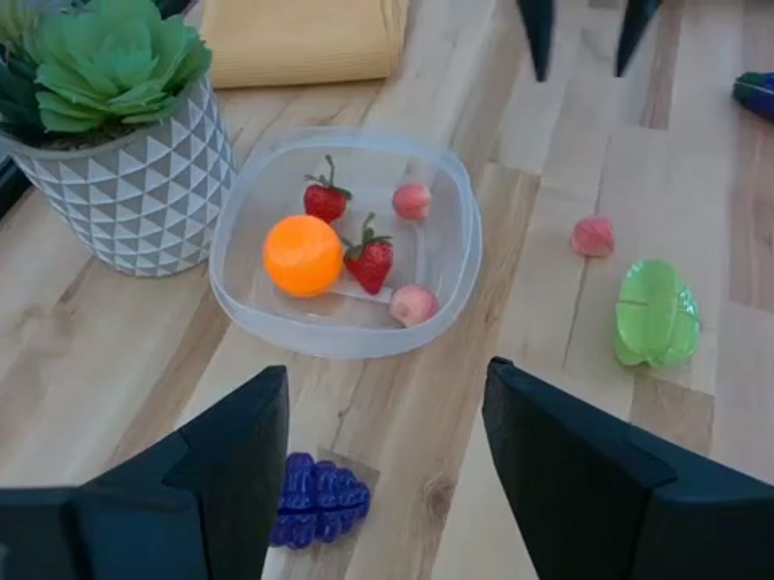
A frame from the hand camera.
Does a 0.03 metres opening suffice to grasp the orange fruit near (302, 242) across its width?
no

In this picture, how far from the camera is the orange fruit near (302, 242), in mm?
Maybe 336 millimetres.

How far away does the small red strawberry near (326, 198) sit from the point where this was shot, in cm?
37.6 centimetres, roughly.

